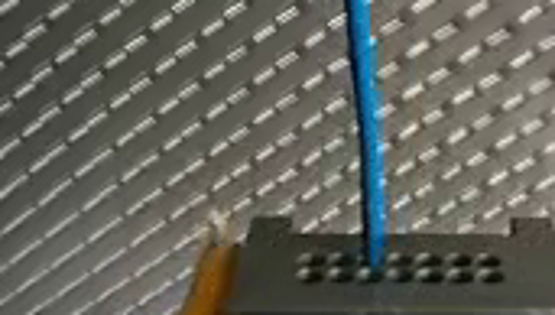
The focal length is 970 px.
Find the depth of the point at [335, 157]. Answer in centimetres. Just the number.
41.4
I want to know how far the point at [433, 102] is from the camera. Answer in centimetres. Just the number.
38.6
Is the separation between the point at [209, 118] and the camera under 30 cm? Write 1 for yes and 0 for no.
0
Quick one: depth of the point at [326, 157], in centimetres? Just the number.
41.5
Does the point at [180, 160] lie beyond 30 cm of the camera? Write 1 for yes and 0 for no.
1
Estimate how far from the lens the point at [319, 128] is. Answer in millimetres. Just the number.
405
